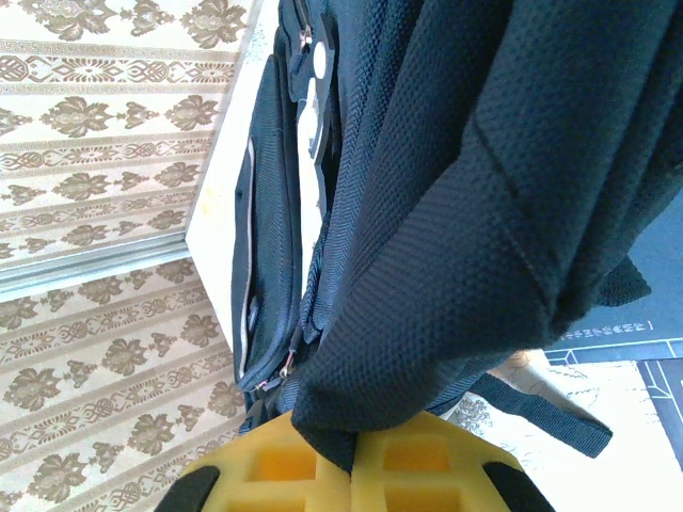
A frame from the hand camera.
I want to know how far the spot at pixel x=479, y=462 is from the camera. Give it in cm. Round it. It's about 6cm away.
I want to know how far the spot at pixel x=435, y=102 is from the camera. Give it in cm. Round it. It's about 7cm away.
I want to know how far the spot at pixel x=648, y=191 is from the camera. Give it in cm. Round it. It's about 6cm away.
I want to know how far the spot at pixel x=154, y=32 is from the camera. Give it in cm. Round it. It's about 43cm away.
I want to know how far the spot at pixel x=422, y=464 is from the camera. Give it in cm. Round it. It's about 7cm away.
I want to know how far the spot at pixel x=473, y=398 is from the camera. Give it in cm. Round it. It's about 32cm away.
